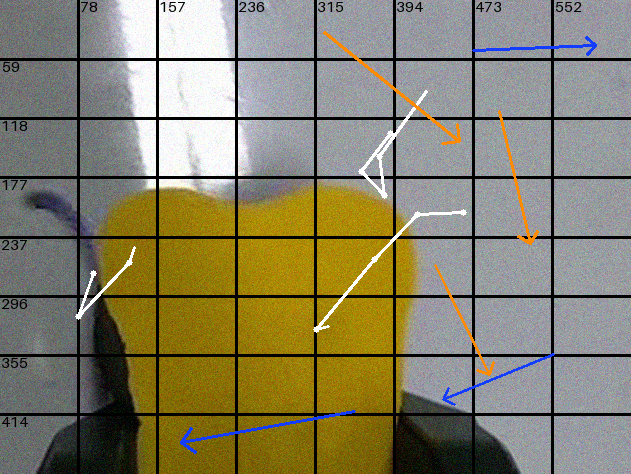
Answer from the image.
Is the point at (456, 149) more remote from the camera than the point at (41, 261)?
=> yes
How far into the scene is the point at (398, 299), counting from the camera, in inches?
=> approx. 3.6 inches
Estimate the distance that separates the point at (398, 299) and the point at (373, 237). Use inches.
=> approx. 0.3 inches
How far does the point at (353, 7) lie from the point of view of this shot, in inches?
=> approx. 5.1 inches
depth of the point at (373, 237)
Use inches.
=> approx. 3.6 inches
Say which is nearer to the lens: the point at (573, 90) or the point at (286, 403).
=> the point at (286, 403)
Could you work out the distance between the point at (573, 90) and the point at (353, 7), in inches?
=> approx. 1.4 inches
